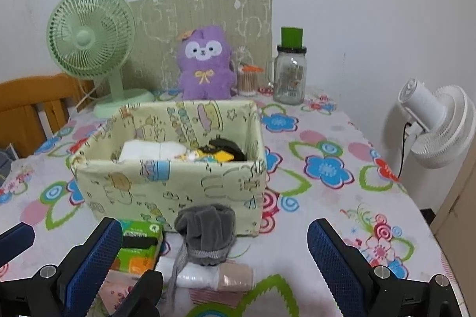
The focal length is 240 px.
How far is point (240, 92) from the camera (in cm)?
62.0
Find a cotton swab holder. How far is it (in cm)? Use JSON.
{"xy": [248, 81], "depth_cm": 59.5}
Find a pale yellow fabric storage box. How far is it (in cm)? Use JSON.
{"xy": [173, 191], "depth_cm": 22.0}
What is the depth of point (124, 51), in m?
0.466
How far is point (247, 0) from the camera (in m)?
0.553
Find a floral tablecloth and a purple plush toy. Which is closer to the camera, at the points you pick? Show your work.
Floral tablecloth: at (326, 136), depth ≈ 42.6 cm
Purple plush toy: at (204, 65), depth ≈ 54.5 cm
Compare the depths: 42.6 < 54.5
Closer to the camera: floral tablecloth
